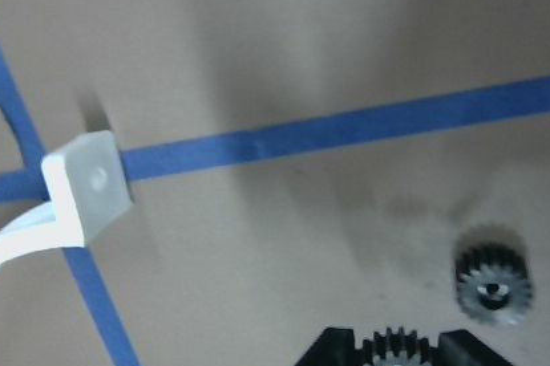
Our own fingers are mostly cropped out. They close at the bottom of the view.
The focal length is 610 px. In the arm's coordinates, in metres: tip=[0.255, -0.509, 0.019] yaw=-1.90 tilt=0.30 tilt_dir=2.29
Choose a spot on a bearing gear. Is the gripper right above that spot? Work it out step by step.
Bearing gear: at (492, 277)
Where the gripper would land: (400, 293)
Error right in the image ≈ 0.026 m
Error up in the image ≈ 0.009 m
Image right, in the arm's axes = (cos(yaw), sin(yaw)) = (cos(-1.90), sin(-1.90)) = (-0.323, -0.946)
Image up, in the arm's axes = (-sin(yaw), cos(yaw)) = (0.946, -0.323)
Move = error right × image right + error up × image up = 0.026 × (-0.323, -0.946) + 0.009 × (0.946, -0.323) = (0.000, -0.028) m
Target = tip + move = (0.255, -0.509) + (0.000, -0.028) = (0.255, -0.537) m
Length of the move = √(0.000² + (-0.028)²) = 0.028 m
Lined up (within 0.02 m)? 0.028 ≥ 0.02, so no
